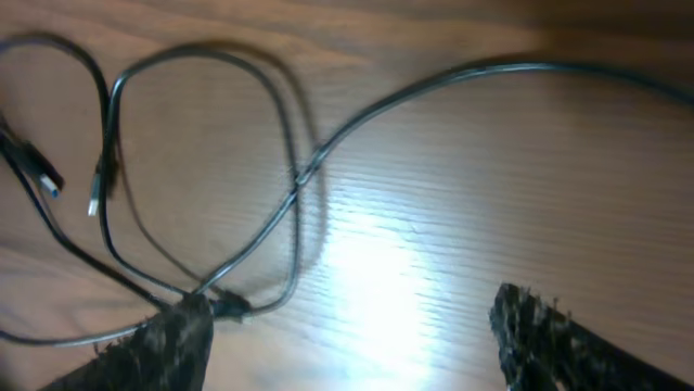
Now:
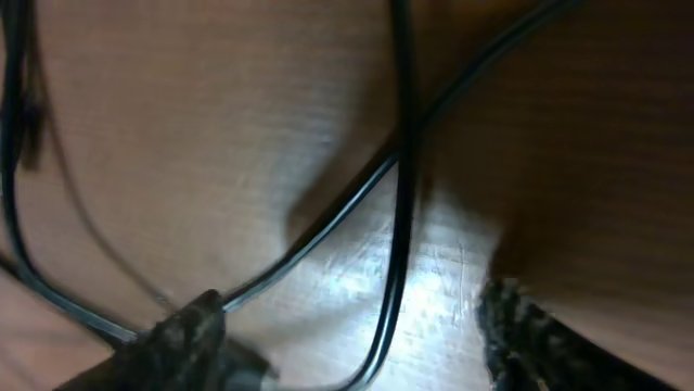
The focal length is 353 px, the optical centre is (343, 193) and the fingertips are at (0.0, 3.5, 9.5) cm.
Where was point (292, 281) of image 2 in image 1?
[260, 252]
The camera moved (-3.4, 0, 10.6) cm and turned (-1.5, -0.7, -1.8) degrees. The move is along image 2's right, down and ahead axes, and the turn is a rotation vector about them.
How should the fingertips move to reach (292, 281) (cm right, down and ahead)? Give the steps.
Match in image 1: (260, 252)
Lens distortion: small
Corrected for the turn = (260, 252) rotated by (1.5, 0.7, 1.8) degrees = (263, 240)
Shift in y = 240 - 281 = -41 px
Pixels from centre = 240 - 193 = 47 px
Depth = (focal length * move down - pixels from centre * move ahead) / shift = (353 * 0 - 47 * 10.6) / (-41) = (0 - 498.2) / (-41) = -498.2 / (-41) = 12.2 cm
Right of the camera = (x - centre x) * depth / focal length = (292 - 343) * 12.2 / 353 = -1.8 cm
Down from the camera = (y - centre y) * depth / focal length = (281 - 193) * 12.2 / 353 = 3.0 cm
From the fingertips = (right, down, depth) - fingertips = (-1.8, 3.0, 12.2) - (0.0, 3.5, 9.5) = (-1.8, -0.5, 2.7) cm
Between the fingers? no
